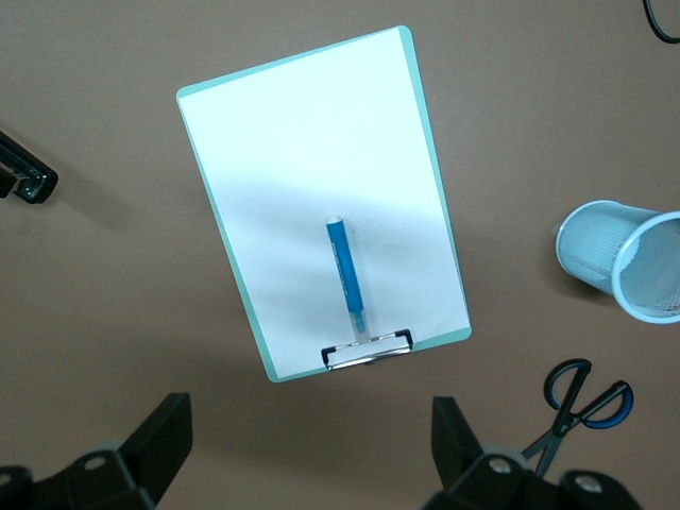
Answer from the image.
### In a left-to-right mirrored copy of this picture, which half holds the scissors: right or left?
left

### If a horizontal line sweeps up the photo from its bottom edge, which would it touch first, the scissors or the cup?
the scissors

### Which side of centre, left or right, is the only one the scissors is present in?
right

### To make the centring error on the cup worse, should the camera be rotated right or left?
left

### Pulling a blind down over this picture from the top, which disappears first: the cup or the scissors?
the cup

